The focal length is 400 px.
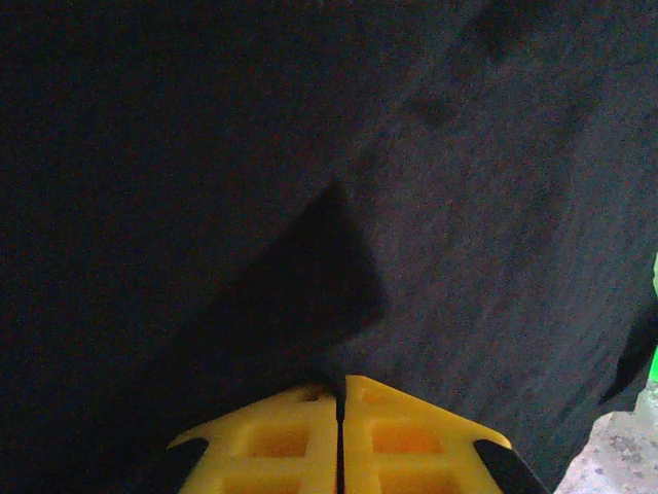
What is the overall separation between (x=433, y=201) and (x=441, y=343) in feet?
0.216

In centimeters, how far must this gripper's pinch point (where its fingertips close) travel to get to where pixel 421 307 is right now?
5.7

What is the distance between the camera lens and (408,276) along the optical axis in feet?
0.416

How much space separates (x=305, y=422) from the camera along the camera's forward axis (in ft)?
0.230

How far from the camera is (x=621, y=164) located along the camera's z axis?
0.229m

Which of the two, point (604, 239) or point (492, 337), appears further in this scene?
point (604, 239)

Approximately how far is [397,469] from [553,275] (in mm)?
195

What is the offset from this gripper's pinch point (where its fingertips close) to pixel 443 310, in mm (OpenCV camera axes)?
(40, -12, 59)

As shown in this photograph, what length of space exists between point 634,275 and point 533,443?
0.178 m

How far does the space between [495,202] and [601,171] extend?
0.105 m

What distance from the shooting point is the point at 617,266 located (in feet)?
1.002

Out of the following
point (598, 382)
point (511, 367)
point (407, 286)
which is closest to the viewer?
point (407, 286)

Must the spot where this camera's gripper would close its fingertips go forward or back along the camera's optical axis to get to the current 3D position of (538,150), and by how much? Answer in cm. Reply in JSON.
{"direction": "forward", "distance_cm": 6.3}

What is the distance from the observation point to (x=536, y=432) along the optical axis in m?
0.325

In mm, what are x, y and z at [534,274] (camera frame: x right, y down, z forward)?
(99, 13, 199)

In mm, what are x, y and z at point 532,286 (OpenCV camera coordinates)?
(100, 20, 203)

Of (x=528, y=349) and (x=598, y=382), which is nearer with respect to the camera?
(x=528, y=349)

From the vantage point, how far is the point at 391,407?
0.074 metres

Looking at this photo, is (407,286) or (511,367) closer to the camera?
(407,286)

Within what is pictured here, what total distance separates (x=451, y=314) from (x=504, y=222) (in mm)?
42

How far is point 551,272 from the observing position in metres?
0.213

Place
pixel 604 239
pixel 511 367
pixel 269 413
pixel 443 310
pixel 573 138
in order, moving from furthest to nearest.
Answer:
pixel 604 239
pixel 511 367
pixel 573 138
pixel 443 310
pixel 269 413

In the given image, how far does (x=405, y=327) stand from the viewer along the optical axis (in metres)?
0.137

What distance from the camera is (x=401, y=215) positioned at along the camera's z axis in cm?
11.4

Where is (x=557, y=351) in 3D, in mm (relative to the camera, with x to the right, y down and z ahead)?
(157, 73, 280)

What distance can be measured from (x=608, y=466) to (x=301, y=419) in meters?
0.846

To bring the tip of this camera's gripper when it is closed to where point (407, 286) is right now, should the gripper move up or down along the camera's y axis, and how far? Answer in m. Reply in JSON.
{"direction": "up", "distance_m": 0.023}
